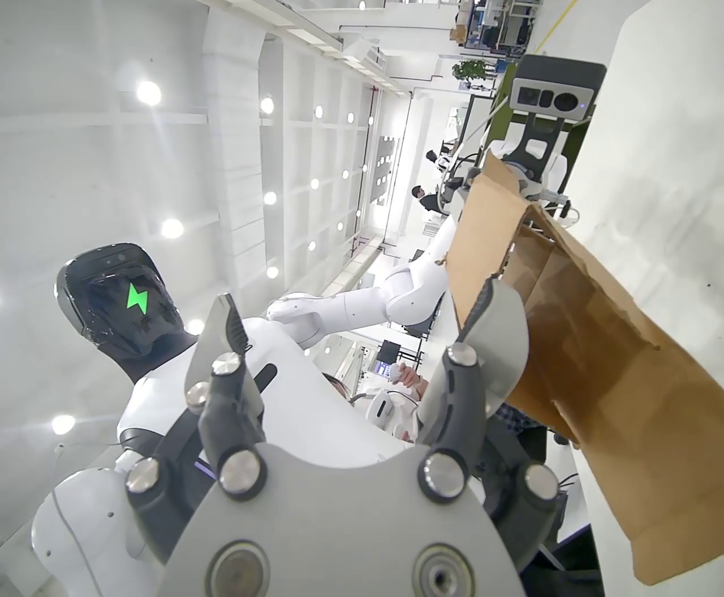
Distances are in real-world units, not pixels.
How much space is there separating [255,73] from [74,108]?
8.160 ft

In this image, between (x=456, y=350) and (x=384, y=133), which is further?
(x=384, y=133)

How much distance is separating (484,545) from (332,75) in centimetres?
655.0

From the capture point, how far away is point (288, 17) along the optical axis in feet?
11.188

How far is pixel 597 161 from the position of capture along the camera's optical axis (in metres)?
0.431

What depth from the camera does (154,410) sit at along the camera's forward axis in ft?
1.182

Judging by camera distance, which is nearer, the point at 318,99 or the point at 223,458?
the point at 223,458

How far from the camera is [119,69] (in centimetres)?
280.6

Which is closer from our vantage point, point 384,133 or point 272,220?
point 272,220

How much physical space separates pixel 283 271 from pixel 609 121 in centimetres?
537.6

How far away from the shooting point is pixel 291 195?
5110 millimetres

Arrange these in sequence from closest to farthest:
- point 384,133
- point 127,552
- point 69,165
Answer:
1. point 127,552
2. point 69,165
3. point 384,133

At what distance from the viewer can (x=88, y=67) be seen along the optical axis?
2550 mm

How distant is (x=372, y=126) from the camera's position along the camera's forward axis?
628.1 centimetres

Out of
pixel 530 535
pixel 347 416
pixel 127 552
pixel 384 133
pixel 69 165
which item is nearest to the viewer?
pixel 530 535

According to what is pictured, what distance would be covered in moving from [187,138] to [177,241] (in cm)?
148.3

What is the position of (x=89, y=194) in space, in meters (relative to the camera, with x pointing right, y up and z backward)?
(-3.178, 1.095, -2.955)

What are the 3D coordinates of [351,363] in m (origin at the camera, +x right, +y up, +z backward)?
(-0.165, -1.632, -5.800)

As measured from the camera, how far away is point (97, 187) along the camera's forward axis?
3003 millimetres

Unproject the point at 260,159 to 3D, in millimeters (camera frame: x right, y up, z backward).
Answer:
(-1700, 2192, -4582)

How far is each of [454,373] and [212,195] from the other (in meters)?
5.026

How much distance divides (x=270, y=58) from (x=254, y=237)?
9.515 feet

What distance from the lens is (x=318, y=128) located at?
16.979ft
